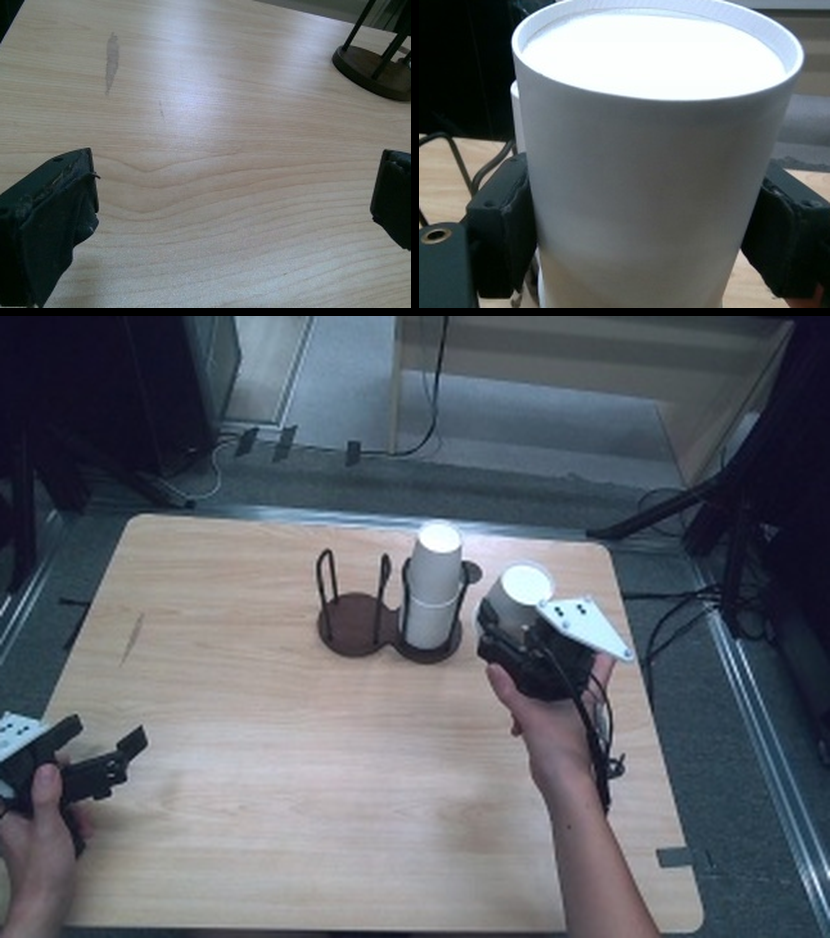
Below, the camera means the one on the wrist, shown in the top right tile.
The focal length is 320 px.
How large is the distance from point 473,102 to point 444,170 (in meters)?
1.054

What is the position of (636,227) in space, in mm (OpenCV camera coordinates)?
(2, 13, 57)

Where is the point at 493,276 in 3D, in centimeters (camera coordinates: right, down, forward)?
(-2.8, 2.7, 6.7)

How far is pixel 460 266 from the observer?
5.3cm

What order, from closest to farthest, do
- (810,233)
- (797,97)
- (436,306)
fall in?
(436,306) < (810,233) < (797,97)

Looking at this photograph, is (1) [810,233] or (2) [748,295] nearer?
(1) [810,233]

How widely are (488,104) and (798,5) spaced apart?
1.331 m

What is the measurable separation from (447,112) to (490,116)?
24.1cm

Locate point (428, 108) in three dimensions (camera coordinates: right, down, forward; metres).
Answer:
(-0.918, -0.214, 1.424)

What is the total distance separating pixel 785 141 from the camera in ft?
5.653

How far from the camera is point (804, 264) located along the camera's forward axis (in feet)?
0.231

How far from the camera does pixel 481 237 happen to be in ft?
0.213

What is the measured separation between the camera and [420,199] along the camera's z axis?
0.406 meters

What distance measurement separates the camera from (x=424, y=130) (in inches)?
56.90

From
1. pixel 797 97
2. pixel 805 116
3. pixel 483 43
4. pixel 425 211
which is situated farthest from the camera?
pixel 797 97

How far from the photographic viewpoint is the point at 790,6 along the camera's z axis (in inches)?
49.44

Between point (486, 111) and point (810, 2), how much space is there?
139.8 centimetres

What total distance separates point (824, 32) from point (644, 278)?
153.7 centimetres

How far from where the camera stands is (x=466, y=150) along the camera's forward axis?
0.502 m

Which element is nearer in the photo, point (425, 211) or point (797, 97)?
point (425, 211)

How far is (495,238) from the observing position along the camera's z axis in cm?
6.5

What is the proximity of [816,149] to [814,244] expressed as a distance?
6.062 ft

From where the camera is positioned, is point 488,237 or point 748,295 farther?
point 748,295
